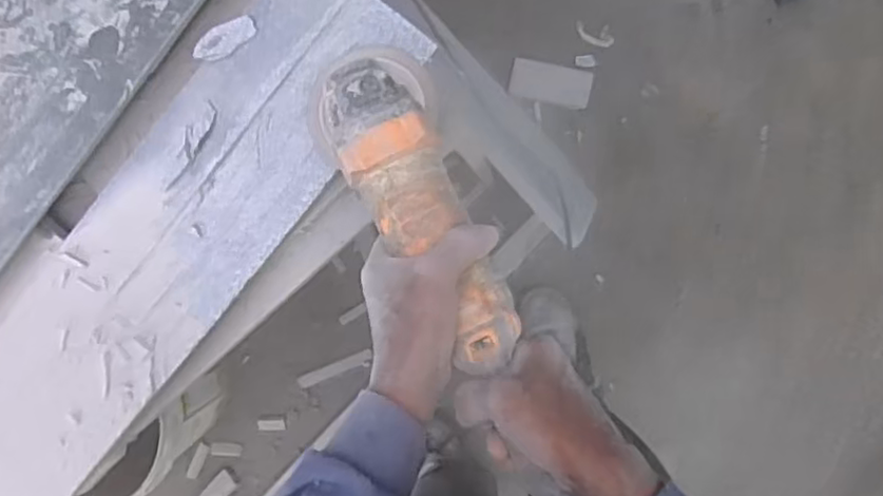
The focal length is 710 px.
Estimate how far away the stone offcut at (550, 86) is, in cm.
133.9
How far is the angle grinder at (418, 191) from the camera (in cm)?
52.3
